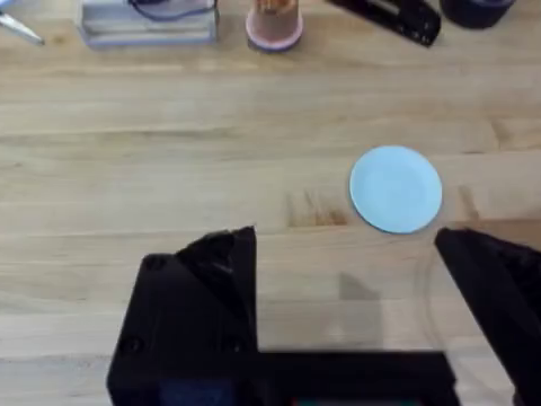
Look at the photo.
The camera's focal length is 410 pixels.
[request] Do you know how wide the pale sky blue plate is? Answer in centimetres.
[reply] 11.6 cm
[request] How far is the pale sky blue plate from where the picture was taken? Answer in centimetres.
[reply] 51.5 cm
